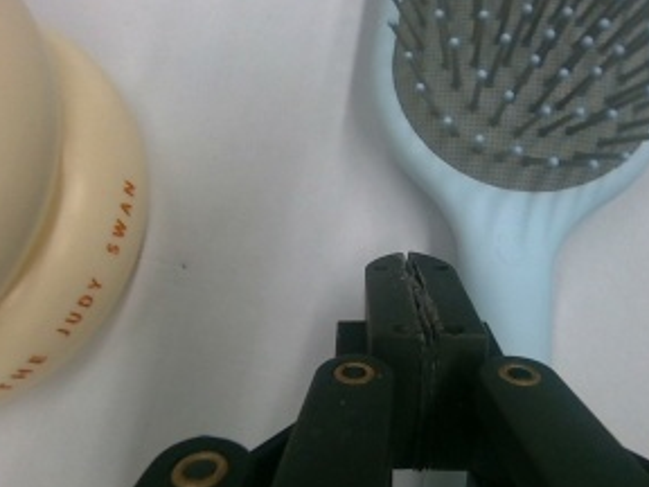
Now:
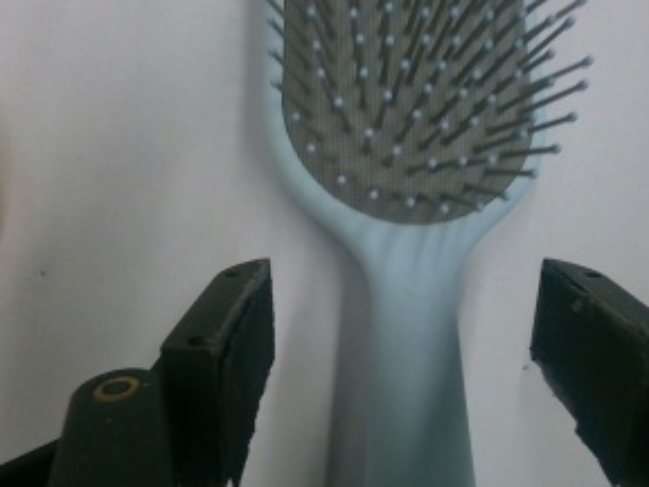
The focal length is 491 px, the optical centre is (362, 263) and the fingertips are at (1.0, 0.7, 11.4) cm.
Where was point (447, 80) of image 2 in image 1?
[572, 28]
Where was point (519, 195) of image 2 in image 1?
[645, 162]
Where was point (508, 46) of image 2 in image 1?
out of view
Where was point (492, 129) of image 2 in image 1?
[618, 84]
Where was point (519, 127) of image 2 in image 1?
[647, 84]
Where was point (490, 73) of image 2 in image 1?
[620, 23]
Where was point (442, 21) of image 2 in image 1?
out of view
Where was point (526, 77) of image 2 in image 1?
out of view
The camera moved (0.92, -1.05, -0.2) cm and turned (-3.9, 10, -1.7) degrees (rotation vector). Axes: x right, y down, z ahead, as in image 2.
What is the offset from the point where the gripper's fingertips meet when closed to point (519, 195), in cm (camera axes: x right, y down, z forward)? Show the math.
In image 1: (645, 162)
Lens distortion: small
Without the rotation = (645, 162) rotated by (3.9, -10, 1.7) degrees = (547, 143)
Shift in y = 143 − 195 = -52 px
Pixels from centre = 143 − 263 = -120 px
Depth = (focal length × move down − pixels from centre × move ahead) ÷ shift = (491 × (-1.05) − (-120) × (-0.2)) ÷ (-52) = (-515.55 − 24) ÷ (-52) = -539.55 ÷ (-52) = 10.4 cm
Right of the camera = (x − centre x) × depth ÷ focal length = (519 − 362) × 10.4 ÷ 491 = 3.3 cm
Down from the camera = (y − centre y) × depth ÷ focal length = (195 − 263) × 10.4 ÷ 491 = -1.4 cm
From the fingertips = (right, down, depth) − fingertips = (3.3, -1.4, 10.4) − (1.0, 0.7, 11.4) = (2.3, -2.1, -1.0) cm
If I closed now, would that point be between the fingertips? no
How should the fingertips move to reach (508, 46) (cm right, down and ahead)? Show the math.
In image 1: out of view, so can't triangulate
Depth by eye ≈ 10.3 cm
Right of the camera = (x − centre x) × depth ÷ focal length = (508 − 362) × 10.3 ÷ 491 = 3.1 cm
Down from the camera = (y − centre y) × depth ÷ focal length = (46 − 263) × 10.3 ÷ 491 = -4.6 cm
From the fingertips = (right, down, depth) − fingertips = (3.1, -4.6, 10.3) − (1.0, 0.7, 11.4) = (2.1, -5.3, -1.1) cm
If I closed now, would that point be between the fingertips? no
